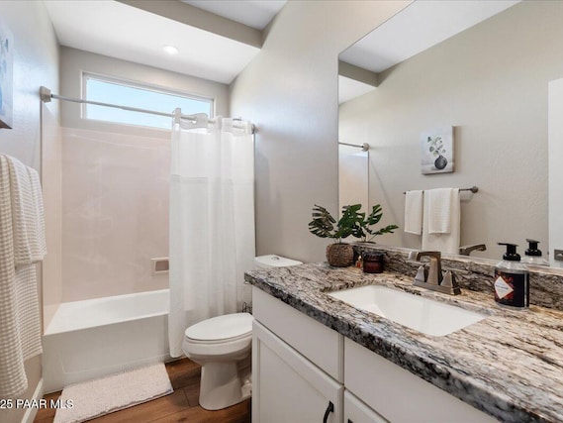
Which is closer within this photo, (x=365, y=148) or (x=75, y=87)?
(x=365, y=148)

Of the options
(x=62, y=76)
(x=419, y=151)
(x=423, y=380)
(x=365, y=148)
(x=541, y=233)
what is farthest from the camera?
(x=62, y=76)

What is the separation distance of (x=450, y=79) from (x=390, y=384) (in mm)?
1056

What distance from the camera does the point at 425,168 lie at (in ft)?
3.69

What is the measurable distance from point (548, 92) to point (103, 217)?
297 centimetres

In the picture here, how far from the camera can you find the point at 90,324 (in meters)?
1.94

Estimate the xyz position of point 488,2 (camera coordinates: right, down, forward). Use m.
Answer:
(0.70, -0.70, 0.92)

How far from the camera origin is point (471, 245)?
980 millimetres

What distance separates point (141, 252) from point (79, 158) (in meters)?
0.96

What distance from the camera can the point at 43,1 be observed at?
189 centimetres

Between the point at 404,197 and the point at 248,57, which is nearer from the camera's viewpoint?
the point at 404,197

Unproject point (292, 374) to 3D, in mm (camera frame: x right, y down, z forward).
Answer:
(38, 541, 925)

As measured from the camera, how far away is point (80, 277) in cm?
245

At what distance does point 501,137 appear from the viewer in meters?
0.88

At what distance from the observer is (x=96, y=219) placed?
2.52 m

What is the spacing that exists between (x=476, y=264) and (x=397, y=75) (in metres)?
0.86

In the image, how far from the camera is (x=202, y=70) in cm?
277

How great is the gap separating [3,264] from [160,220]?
5.78ft

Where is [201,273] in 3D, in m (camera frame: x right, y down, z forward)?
(-0.59, 0.46, 2.09)

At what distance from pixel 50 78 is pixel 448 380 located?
2.81 metres

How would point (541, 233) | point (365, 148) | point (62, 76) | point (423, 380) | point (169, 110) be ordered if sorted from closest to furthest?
point (423, 380), point (541, 233), point (365, 148), point (62, 76), point (169, 110)

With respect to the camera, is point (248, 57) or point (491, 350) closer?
point (491, 350)

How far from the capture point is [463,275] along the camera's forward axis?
959 mm
